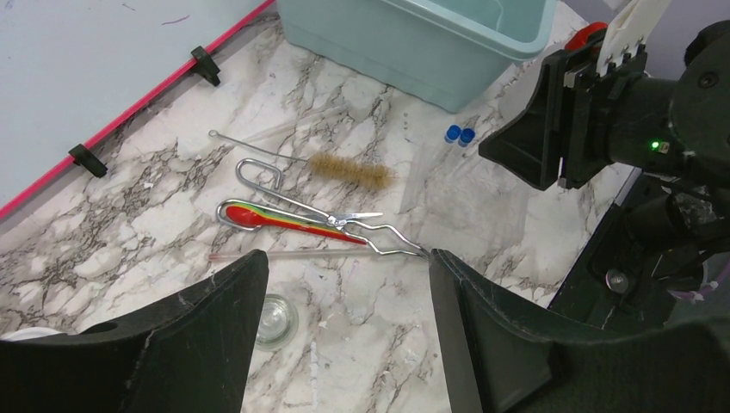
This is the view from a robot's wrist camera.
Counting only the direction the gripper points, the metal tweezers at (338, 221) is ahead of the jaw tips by 6.3 in.
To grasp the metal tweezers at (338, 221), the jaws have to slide left.
